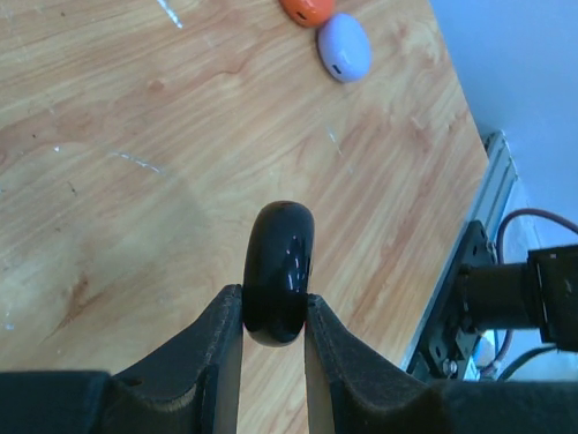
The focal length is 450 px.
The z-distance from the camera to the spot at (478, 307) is 0.417 meters.
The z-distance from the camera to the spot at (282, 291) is 0.130 meters.
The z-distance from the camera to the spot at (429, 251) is 0.424 meters.
